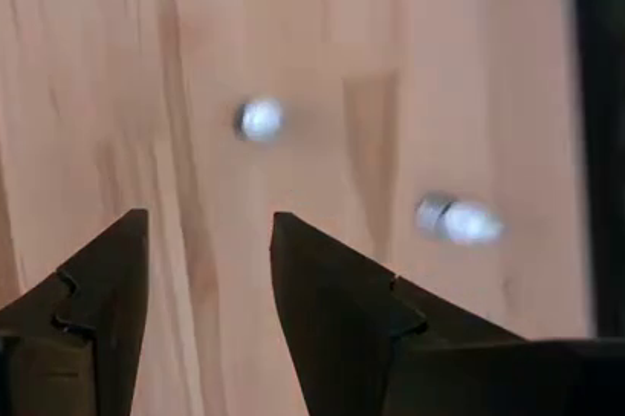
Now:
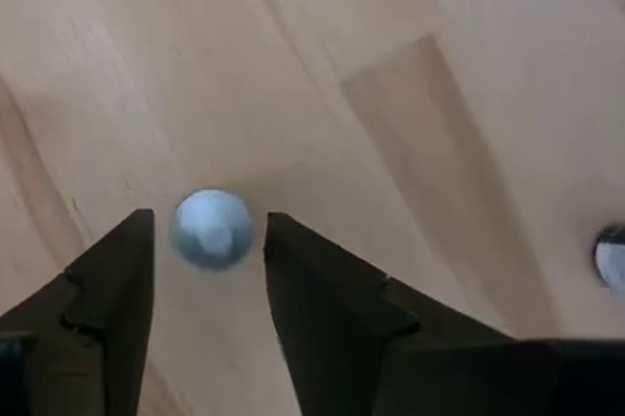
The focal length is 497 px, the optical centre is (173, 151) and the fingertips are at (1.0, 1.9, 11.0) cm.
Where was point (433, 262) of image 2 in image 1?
[353, 190]
